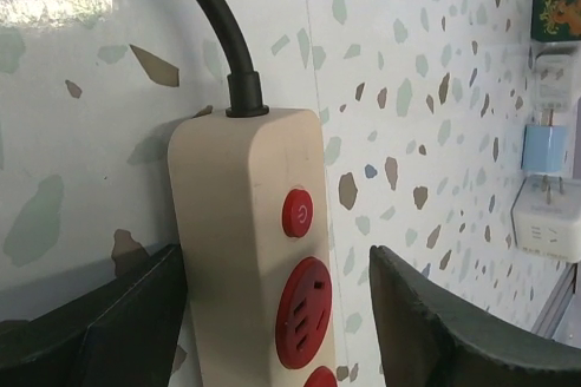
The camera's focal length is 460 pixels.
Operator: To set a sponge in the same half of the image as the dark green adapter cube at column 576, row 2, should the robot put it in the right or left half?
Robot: right
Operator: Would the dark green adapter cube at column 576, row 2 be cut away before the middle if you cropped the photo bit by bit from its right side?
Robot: yes
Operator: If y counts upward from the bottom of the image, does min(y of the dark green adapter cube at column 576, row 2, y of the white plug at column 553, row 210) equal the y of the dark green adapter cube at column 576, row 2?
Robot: no
